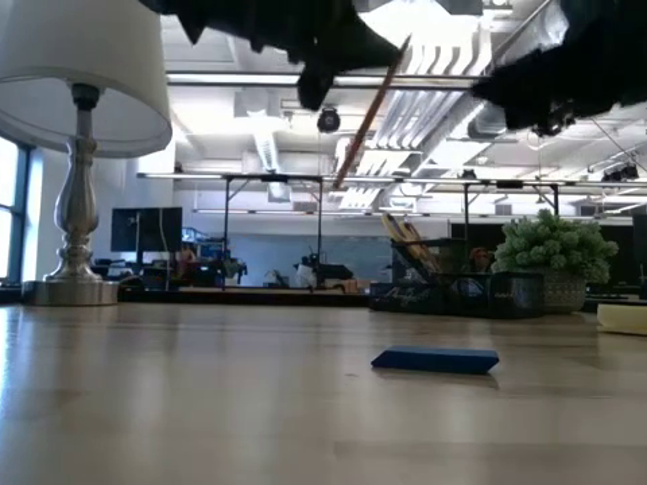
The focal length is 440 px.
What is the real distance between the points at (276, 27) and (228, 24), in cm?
5.3
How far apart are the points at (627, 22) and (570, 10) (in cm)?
5.4
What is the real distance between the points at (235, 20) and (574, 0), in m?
0.288
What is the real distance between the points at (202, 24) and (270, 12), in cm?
8.2
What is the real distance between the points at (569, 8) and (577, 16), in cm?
0.9
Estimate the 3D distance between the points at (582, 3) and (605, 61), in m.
0.077
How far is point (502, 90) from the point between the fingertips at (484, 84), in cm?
2.7
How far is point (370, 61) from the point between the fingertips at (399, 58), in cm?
2.9
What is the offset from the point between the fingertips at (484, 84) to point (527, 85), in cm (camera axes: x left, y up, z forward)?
-2.2, -0.7, -1.8
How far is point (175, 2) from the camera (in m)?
0.441
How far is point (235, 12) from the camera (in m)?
0.417
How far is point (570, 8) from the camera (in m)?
0.346
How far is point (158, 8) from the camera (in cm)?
44.9
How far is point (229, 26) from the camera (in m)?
0.430
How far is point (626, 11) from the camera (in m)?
0.304
